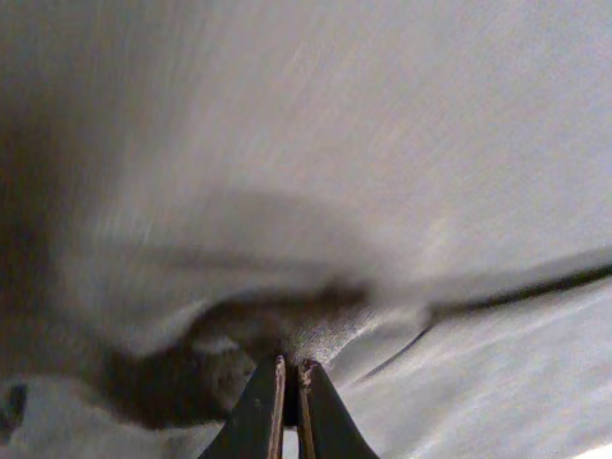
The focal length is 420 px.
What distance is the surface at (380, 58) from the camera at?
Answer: Approximately 13 centimetres
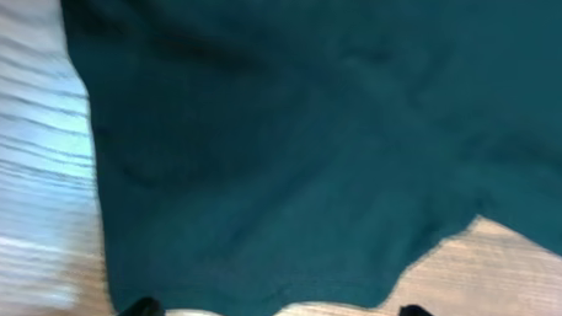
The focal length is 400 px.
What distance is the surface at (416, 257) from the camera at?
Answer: Approximately 22 centimetres
